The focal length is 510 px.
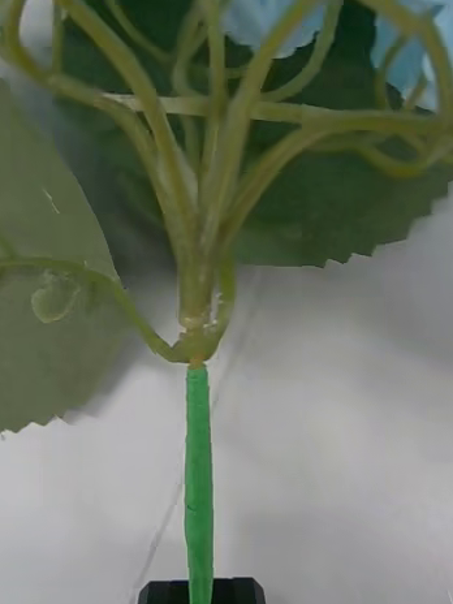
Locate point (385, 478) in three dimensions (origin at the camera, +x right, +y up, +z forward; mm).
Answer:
(34, -37, 107)

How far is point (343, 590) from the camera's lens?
107 millimetres

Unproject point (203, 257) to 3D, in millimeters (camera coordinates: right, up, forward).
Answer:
(-5, 9, 106)

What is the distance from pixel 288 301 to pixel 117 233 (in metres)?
0.041

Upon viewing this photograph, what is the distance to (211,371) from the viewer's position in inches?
4.40

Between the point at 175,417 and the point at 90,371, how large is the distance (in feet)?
0.070

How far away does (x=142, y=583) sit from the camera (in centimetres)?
11.1

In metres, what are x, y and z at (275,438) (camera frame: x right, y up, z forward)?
(0.011, -0.030, 0.110)

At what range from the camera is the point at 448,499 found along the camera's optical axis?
106mm

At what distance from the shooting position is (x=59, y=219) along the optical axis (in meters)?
0.108

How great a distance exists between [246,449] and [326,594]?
0.036 meters

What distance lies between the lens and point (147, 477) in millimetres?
113

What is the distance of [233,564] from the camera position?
0.110 meters

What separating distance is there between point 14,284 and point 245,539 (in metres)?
0.076

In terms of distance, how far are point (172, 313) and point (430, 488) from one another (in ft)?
0.215

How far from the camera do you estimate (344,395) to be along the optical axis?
10.9cm

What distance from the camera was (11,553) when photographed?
116mm

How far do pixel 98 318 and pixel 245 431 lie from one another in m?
0.040
